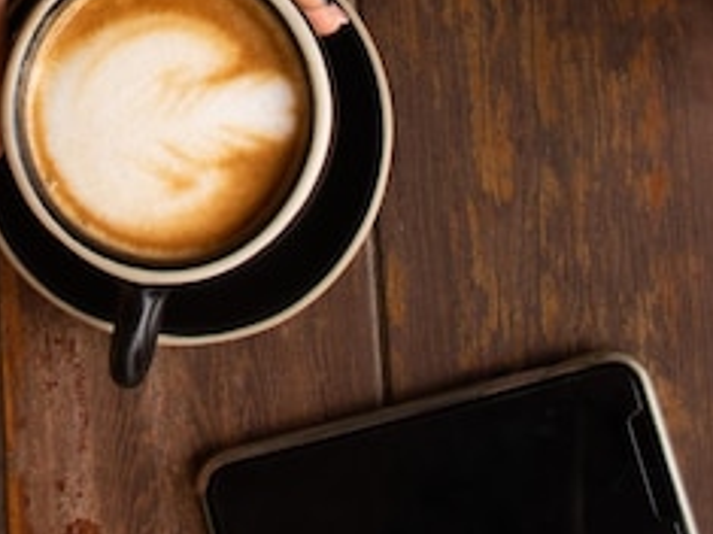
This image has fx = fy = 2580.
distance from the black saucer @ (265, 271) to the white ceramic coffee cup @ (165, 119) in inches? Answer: 2.8
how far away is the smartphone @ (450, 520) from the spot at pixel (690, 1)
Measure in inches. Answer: 7.4
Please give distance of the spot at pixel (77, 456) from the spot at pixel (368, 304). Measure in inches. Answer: 4.3
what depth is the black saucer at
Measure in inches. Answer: 33.1
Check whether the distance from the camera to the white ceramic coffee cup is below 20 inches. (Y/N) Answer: N
